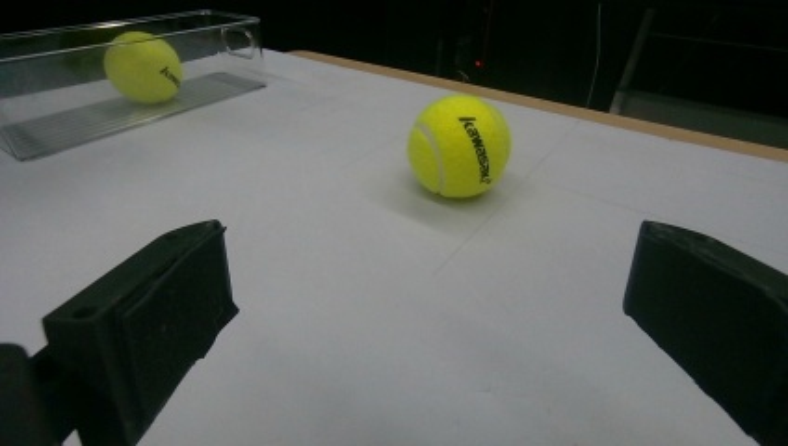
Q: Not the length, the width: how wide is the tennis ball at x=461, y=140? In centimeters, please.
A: 6.4cm
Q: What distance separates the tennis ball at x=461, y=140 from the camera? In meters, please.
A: 0.237m
